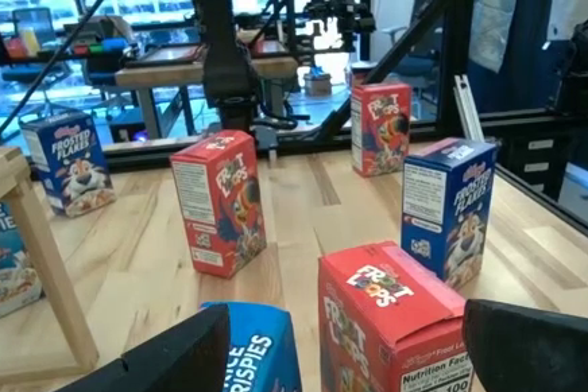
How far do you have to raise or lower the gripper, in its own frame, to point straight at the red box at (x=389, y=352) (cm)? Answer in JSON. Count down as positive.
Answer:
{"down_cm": 4.0}
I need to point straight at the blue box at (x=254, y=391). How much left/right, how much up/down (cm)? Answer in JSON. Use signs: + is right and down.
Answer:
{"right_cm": -2.7, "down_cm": 4.2}
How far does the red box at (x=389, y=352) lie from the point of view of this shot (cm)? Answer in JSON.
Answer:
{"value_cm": 16.8}
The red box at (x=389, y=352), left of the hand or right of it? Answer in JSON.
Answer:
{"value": "right"}
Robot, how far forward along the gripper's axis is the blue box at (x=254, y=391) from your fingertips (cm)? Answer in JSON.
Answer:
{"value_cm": 2.6}
